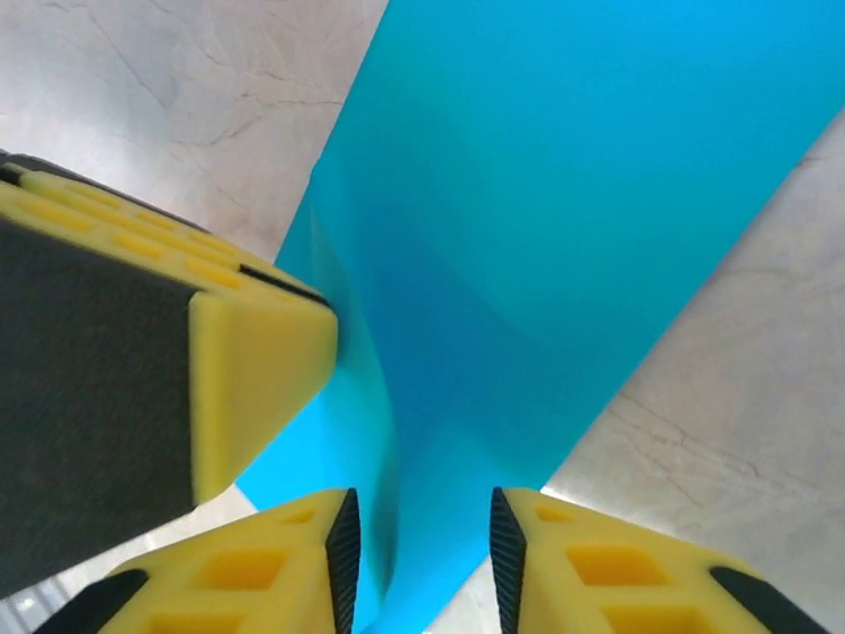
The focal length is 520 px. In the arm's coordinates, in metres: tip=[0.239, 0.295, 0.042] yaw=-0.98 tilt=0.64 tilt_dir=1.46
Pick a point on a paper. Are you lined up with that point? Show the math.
Paper: pixel (568, 198)
Spot straight below the gripper: (492, 461)
Error right in the image ≈ 0.018 m
Error up in the image ≈ 0.059 m
Image right, in the arm's axes = (cos(yaw), sin(yaw)) = (cos(-0.98), sin(-0.98)) = (0.557, -0.830)
Image up, in the arm's axes = (-sin(yaw), cos(yaw)) = (0.830, 0.557)
Move = error right × image right + error up × image up = 0.018 × (0.557, -0.830) + 0.059 × (0.830, 0.557) = (0.059, 0.018) m
Target = tip + move = (0.239, 0.295) + (0.059, 0.018) = (0.298, 0.313) m
Distance to move = √(0.059² + 0.018²) = 0.062 m
Lined up (within 0.02 m)? 0.062 ≥ 0.02, so no
